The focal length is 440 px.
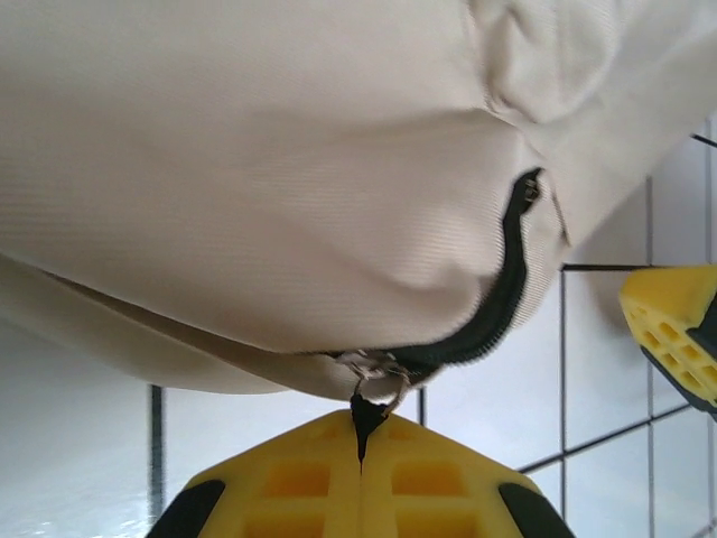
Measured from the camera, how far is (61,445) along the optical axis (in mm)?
113

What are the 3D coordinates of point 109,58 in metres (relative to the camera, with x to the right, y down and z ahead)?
(-0.065, -0.056, 0.115)

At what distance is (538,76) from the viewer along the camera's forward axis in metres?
0.166

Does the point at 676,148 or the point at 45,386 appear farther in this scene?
the point at 676,148

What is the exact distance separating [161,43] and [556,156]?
163mm

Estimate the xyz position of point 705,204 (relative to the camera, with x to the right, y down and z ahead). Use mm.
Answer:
(273, -52, 343)

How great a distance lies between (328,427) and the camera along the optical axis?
3.26 inches

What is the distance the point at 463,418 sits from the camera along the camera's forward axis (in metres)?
0.193

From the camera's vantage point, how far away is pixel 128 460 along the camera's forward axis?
12.1cm

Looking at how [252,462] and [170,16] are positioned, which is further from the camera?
[170,16]

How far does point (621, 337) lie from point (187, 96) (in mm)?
270

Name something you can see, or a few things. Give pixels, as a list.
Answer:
- student bag (258, 168)
- black zipper (504, 303)

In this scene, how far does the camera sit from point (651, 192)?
0.961ft

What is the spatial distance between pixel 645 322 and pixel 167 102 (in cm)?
22.2

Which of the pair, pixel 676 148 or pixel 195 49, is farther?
pixel 676 148

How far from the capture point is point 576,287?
242 millimetres

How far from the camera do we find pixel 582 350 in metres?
0.245

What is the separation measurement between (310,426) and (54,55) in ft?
0.364
